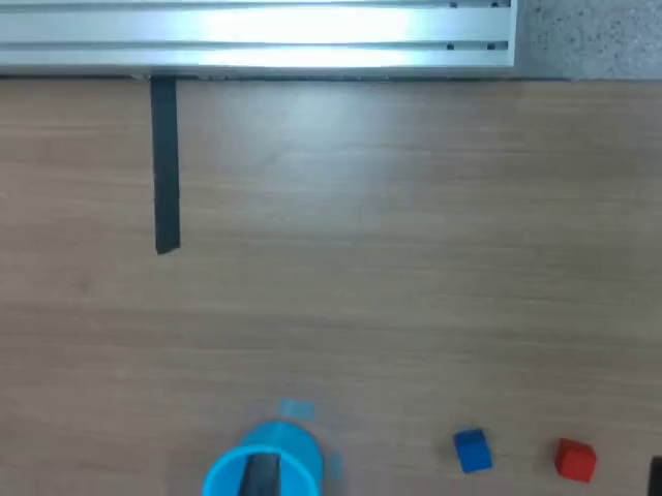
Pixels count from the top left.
**Find the depth of point (x=566, y=399). Use centimeters.**
55.2 cm

**So how far away from us is point (x=651, y=454) in this picture? Use centimeters.**
54.9 cm

**Let me know the depth of point (x=129, y=364). Use centimeters.**
60.2 cm

**Give the depth of point (x=634, y=348) relative to the camera. Use centimeters.**
53.9 cm

**How far is point (x=129, y=364) to point (x=561, y=417)? Use centimeters.**
39.5 cm

**Give the 3D distance separating point (x=634, y=348) and point (x=651, y=454). Use centimeters.**
9.5 cm

**Checking: how far is point (x=658, y=394) from point (x=566, y=399)? Use centimeters.**
7.5 cm

